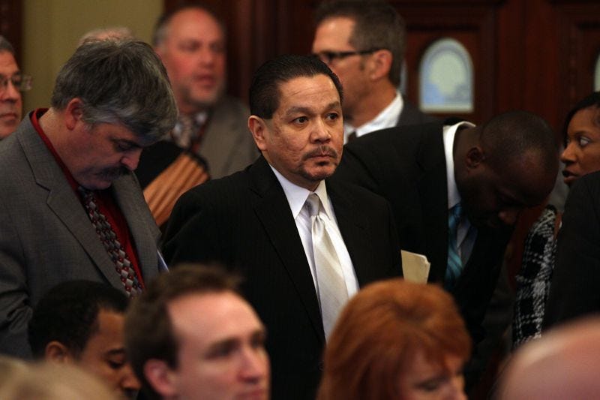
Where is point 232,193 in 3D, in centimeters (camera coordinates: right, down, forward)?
(-21, -2, 833)

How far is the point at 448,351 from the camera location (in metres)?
5.97

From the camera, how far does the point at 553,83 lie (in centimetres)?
1320

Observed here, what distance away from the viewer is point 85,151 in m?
7.81

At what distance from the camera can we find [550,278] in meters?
9.37

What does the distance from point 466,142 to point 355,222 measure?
144cm

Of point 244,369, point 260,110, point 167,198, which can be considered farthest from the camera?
point 167,198

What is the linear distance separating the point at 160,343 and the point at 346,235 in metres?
2.70

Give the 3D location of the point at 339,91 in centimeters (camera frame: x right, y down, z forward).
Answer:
(13, -35, 877)

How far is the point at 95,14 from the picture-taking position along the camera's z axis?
13719 mm

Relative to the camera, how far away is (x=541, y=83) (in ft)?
43.5

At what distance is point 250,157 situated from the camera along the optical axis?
1267 centimetres

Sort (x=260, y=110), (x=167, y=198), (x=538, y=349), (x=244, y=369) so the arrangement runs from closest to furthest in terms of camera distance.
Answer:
(x=538, y=349) → (x=244, y=369) → (x=260, y=110) → (x=167, y=198)

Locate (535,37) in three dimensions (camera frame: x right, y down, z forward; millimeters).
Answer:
(1170, -808, 13312)

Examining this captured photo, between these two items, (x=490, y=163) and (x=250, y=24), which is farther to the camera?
(x=250, y=24)

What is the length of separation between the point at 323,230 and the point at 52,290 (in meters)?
1.36

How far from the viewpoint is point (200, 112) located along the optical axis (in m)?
13.1

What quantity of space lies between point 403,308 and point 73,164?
2091mm

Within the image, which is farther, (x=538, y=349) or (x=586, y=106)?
(x=586, y=106)

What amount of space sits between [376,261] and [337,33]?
3809 millimetres

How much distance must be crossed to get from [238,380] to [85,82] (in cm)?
231

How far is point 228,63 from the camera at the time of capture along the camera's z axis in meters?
13.7
